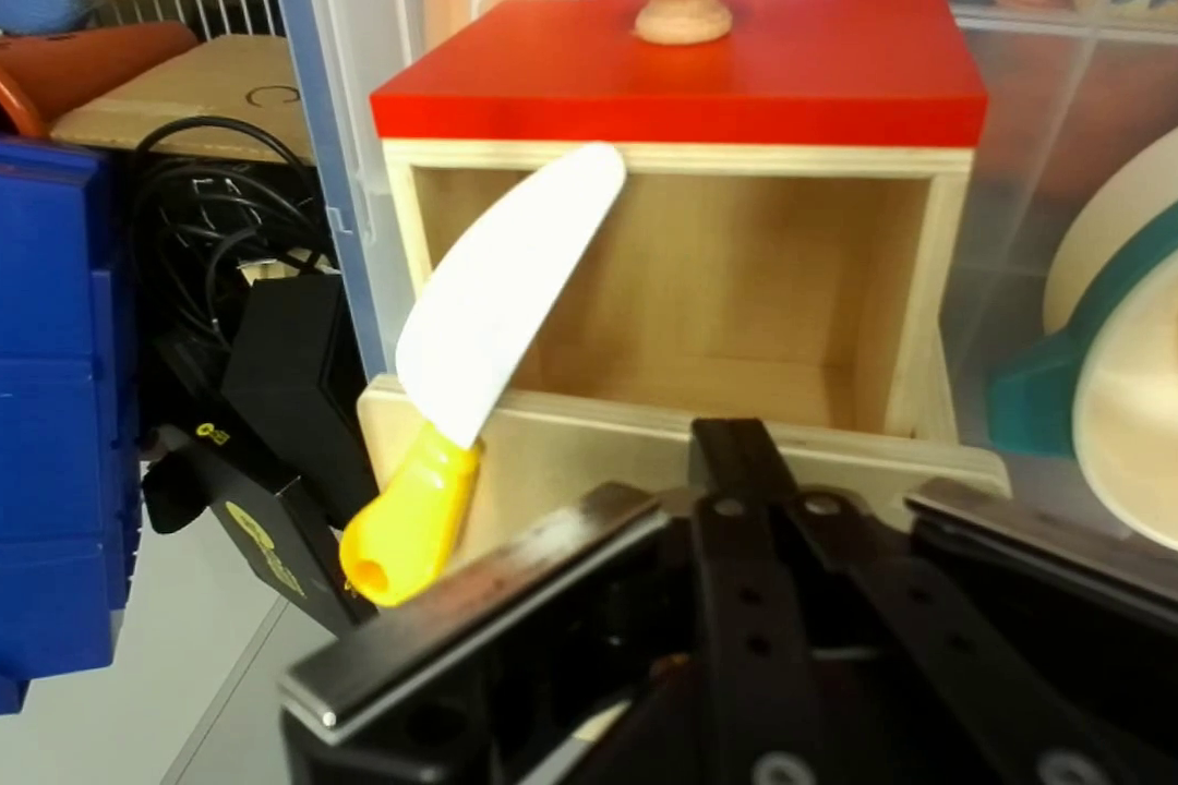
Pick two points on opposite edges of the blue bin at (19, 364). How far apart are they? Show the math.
Physical size ≈ 35.6 cm
Opposite edges: (19, 140), (19, 710)
Size in the image = 710 - 140 = 570 px
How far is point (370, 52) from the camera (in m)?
0.257
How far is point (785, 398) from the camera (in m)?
0.256
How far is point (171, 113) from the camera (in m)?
0.507
